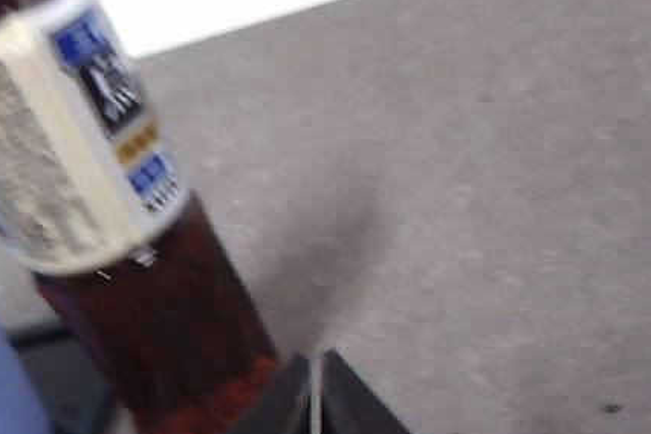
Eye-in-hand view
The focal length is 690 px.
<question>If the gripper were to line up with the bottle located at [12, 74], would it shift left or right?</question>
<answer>left</answer>
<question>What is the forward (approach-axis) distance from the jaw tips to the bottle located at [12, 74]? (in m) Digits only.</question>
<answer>0.074</answer>
